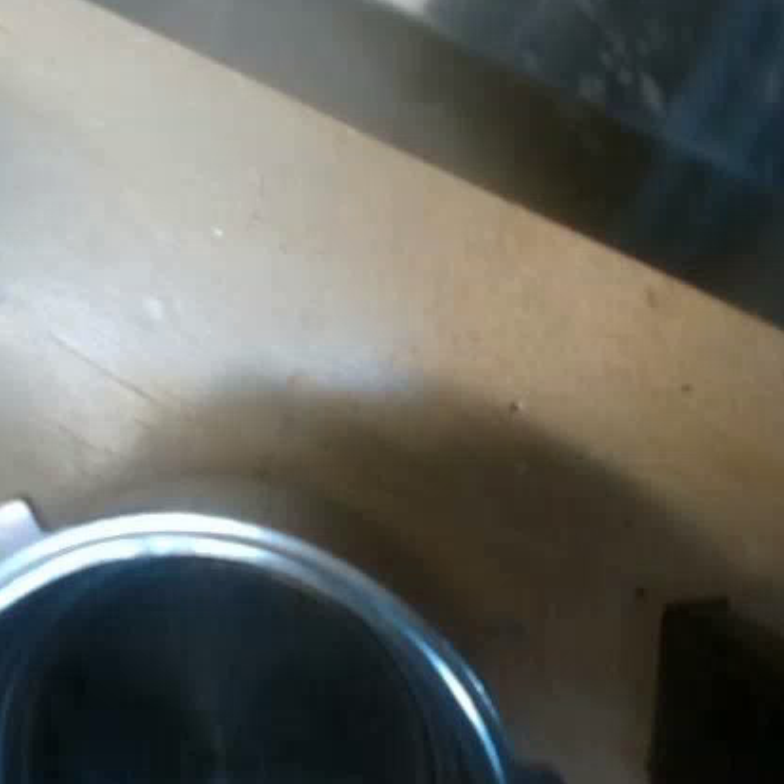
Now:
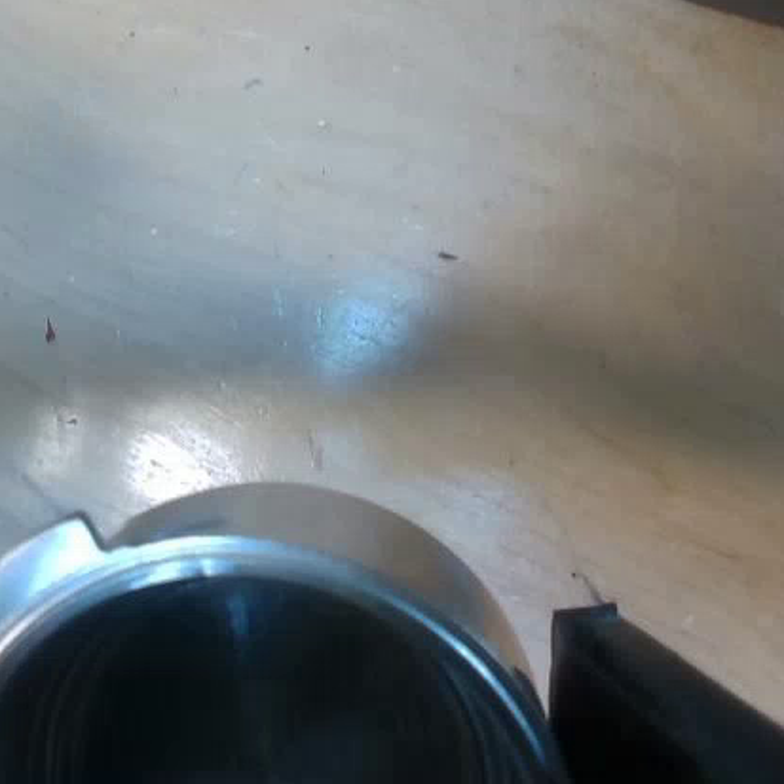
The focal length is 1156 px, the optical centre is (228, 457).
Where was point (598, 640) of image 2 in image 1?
on the gripper
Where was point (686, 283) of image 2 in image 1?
out of view
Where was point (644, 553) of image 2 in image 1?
out of view
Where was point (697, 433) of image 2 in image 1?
out of view
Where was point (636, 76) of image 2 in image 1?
out of view
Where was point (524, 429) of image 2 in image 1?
out of view
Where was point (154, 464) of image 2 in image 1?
out of view
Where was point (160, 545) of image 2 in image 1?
moved
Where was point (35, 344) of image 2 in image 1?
out of view
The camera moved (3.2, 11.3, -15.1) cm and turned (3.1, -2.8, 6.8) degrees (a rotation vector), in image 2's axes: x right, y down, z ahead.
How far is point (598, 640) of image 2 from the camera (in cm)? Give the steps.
In image 1: it moves with the camera, so can't triangulate
Estimated depth ≈ 10.3 cm
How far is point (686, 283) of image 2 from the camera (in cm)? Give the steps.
In image 1: out of view, so can't triangulate
Estimated depth ≈ 26.3 cm
